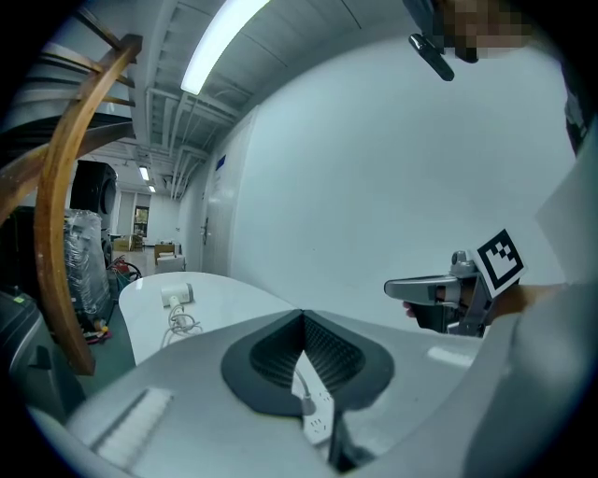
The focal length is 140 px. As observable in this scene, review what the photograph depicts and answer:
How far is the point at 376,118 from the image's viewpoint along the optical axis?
359mm

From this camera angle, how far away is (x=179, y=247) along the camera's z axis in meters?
3.221

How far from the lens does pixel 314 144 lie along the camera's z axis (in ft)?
1.707

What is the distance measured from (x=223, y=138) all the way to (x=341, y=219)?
5.952 feet

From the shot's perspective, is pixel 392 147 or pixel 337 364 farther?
pixel 392 147

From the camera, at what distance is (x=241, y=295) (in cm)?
57.1

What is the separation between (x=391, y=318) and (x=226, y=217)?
1179mm

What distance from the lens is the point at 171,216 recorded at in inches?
135.61

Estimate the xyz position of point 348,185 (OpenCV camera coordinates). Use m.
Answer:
(0.153, -0.179, 0.428)

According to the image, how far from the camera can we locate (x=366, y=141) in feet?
1.267

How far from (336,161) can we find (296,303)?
1.854 feet

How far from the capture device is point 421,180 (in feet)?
0.959

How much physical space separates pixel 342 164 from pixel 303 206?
21.2 cm

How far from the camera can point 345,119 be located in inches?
17.00

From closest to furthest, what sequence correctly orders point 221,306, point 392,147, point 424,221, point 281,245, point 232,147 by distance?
point 424,221, point 392,147, point 221,306, point 281,245, point 232,147

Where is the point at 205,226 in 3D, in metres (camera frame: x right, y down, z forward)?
(-1.128, -0.166, 1.469)

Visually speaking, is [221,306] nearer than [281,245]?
Yes

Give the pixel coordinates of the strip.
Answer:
(318, 413)
